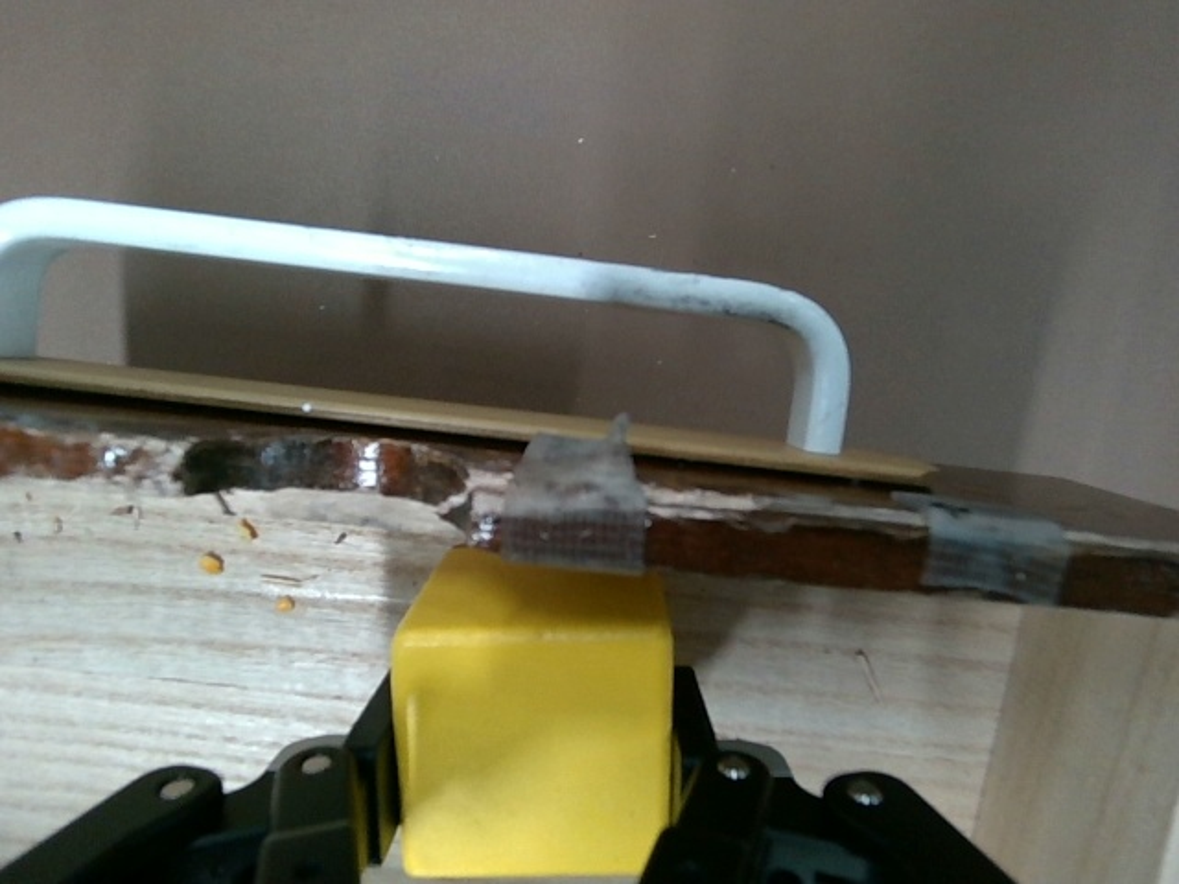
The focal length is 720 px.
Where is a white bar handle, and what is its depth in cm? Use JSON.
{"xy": [39, 225], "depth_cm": 12.7}
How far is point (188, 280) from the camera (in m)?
0.273
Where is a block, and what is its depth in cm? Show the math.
Location: (529, 667)
Edges: (395, 712), (669, 712)
Size in pixels = 669 - 395 = 274 px
Actual size ≈ 4.8 cm
Depth = focal length * actual size / size in pixels = 720 * 4.8 / 274 = 12.6 cm
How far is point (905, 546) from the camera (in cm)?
10.3
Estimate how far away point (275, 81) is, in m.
0.259
